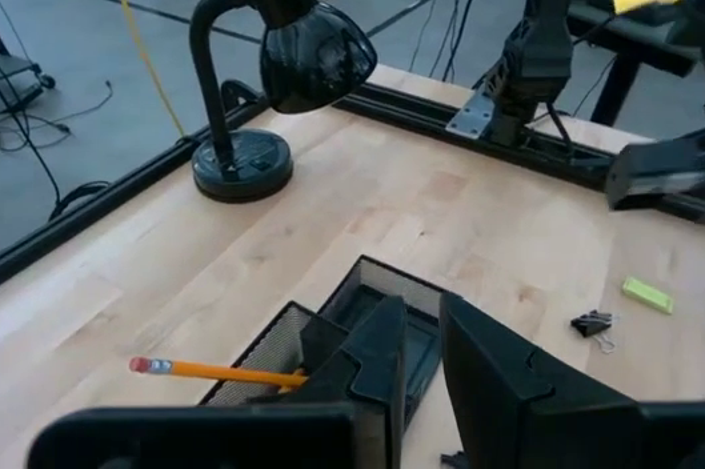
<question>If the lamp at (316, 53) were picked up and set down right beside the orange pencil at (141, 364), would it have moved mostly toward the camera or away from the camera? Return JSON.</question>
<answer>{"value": "toward the camera"}</answer>
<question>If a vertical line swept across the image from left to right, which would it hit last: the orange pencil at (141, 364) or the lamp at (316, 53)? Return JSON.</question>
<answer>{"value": "the lamp"}</answer>
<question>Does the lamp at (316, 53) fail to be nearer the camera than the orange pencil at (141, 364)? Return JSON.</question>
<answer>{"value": "yes"}</answer>
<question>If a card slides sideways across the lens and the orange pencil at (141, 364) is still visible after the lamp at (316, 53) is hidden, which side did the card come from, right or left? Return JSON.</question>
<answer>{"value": "right"}</answer>
